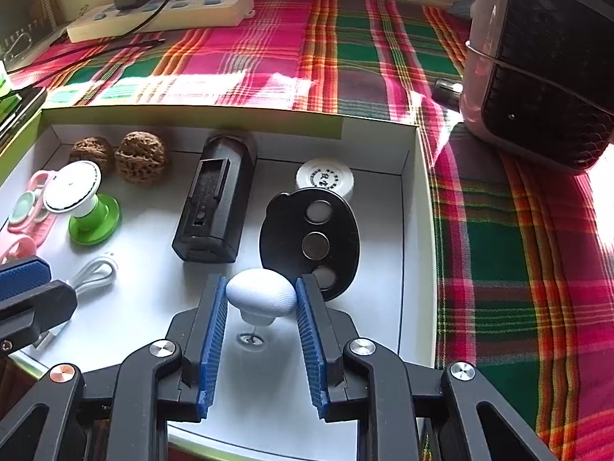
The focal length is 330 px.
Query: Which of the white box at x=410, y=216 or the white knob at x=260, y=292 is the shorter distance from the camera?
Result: The white knob, it seems.
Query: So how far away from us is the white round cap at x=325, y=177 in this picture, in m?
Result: The depth is 0.148 m.
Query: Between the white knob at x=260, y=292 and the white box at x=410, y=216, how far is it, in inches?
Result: My estimate is 3.0 in.
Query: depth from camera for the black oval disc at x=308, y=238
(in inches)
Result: Close to 4.9 in.
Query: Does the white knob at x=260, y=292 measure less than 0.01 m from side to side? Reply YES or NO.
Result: NO
